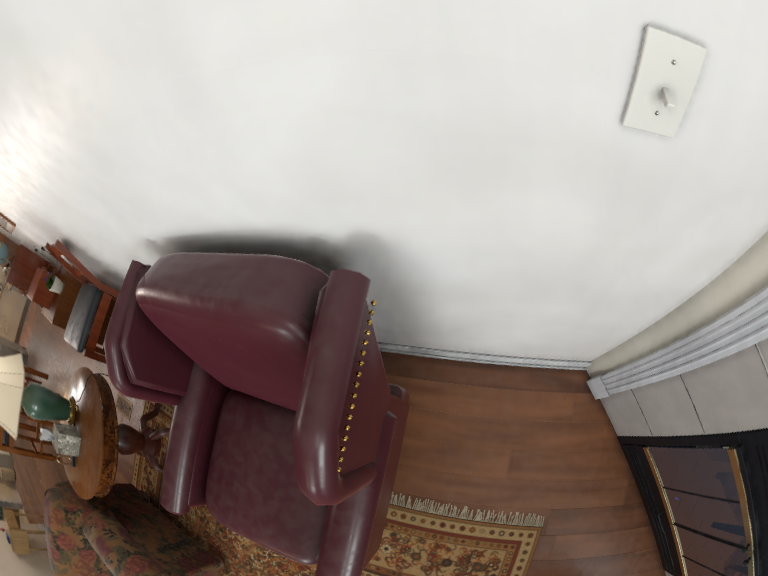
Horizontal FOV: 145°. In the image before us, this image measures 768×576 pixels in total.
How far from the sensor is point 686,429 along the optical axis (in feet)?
1.61

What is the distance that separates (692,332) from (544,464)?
2.684ft

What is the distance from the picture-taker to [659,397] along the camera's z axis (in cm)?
61.1

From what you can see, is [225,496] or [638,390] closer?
[638,390]

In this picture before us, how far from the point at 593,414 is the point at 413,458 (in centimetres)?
79.7

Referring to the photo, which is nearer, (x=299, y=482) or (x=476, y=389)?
(x=299, y=482)

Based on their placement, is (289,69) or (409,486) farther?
(409,486)

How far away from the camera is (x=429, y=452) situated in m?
1.12

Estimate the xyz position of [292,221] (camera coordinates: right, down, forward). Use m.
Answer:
(-0.164, -0.120, 0.521)

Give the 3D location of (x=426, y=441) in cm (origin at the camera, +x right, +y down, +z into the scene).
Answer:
(17.7, 63.9, 114.8)

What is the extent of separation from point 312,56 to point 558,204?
0.34 m

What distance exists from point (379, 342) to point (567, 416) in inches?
34.78

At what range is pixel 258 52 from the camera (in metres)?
0.22

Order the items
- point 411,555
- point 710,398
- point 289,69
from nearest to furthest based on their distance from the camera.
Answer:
point 289,69 → point 710,398 → point 411,555

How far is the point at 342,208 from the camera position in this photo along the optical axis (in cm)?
46.0

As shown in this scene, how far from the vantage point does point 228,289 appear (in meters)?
0.50

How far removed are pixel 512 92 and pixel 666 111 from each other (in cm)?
16.4

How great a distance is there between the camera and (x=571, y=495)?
880 mm

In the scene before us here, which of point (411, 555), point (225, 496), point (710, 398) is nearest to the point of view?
point (710, 398)

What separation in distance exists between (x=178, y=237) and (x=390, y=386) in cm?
79.2

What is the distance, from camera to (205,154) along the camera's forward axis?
37.5cm

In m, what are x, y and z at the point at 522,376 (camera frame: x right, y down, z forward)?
(0.587, 0.375, 1.160)

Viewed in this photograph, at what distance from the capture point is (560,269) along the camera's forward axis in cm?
48.6
